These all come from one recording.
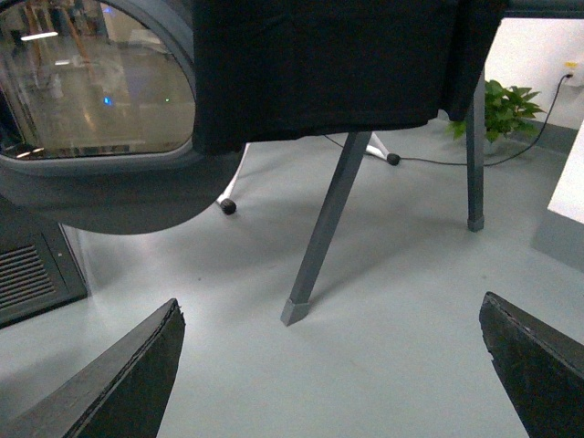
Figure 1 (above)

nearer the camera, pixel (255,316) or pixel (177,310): pixel (177,310)
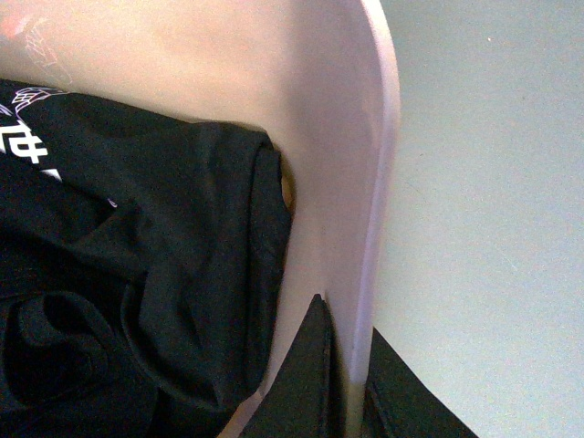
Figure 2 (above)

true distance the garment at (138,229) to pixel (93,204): 4.1cm
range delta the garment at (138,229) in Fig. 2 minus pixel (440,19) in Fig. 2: -14.6cm
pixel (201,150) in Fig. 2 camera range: 19.6cm
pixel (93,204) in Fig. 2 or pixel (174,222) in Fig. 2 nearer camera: pixel (174,222) in Fig. 2
